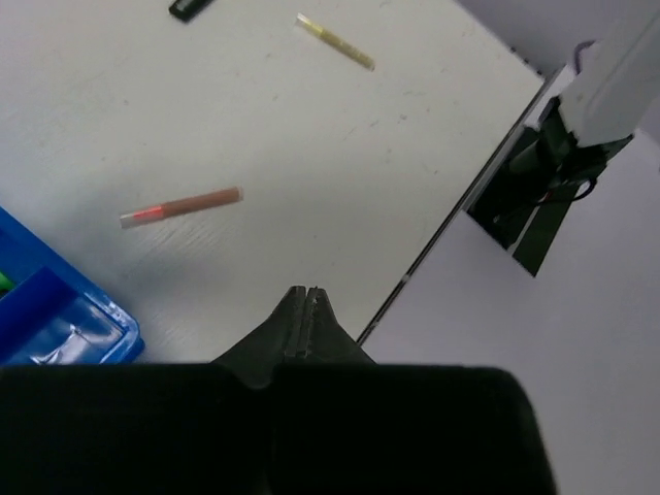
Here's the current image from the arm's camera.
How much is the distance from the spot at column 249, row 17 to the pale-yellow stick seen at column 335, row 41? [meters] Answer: roughly 0.114 m
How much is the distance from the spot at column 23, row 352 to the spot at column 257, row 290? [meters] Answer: roughly 0.195 m
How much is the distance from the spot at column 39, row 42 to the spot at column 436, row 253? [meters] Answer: roughly 0.477 m
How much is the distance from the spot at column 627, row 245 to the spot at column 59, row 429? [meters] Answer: roughly 0.713 m
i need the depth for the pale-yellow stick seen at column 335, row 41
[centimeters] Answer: roughly 53.1 cm
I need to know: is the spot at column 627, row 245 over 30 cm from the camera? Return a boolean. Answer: true
